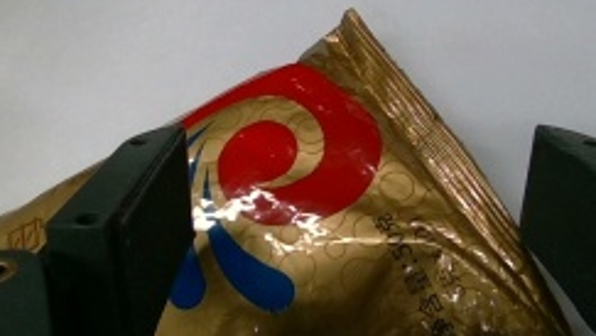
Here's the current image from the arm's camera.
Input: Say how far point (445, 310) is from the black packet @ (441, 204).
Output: Not in frame.
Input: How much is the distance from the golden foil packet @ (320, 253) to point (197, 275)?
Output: 2.2 centimetres.
